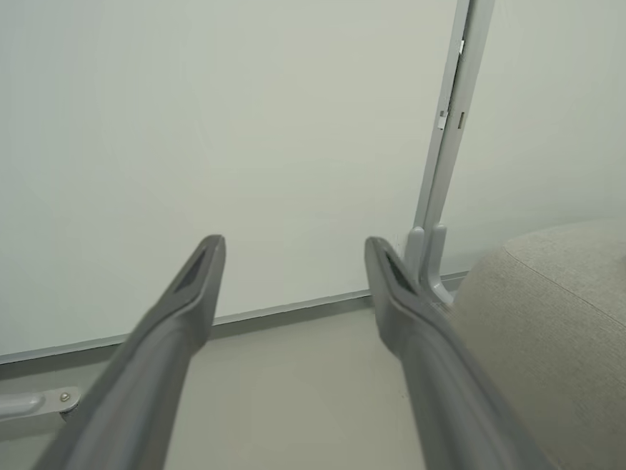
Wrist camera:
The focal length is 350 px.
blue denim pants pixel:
Not found.
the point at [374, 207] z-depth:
30.3 in.
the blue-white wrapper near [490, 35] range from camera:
No blue-white wrapper visible.
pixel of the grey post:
[446, 124]
